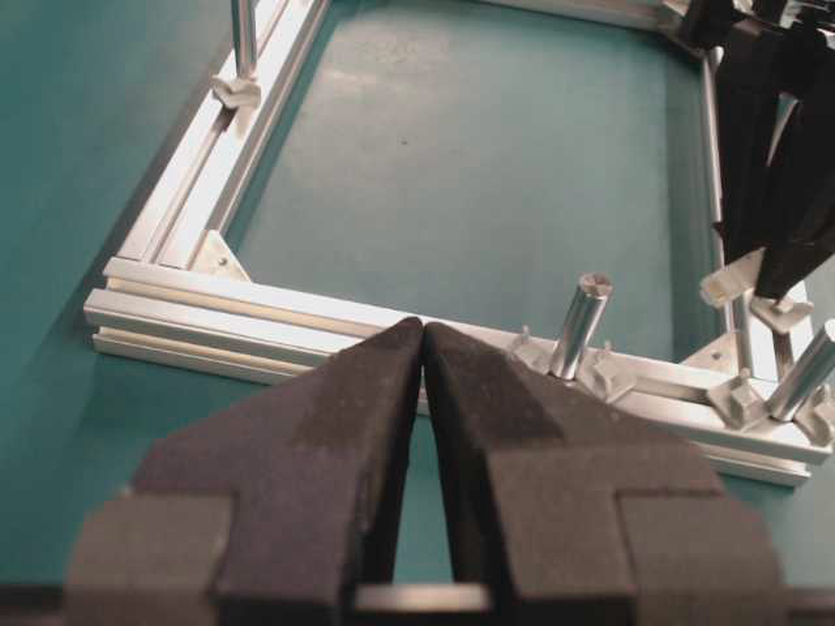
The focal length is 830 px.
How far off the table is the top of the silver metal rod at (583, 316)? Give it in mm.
78 mm.
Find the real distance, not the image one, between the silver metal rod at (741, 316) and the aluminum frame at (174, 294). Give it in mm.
253 mm.
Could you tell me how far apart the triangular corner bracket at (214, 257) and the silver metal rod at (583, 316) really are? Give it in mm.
170 mm.
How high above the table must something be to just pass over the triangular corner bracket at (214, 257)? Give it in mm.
17 mm.
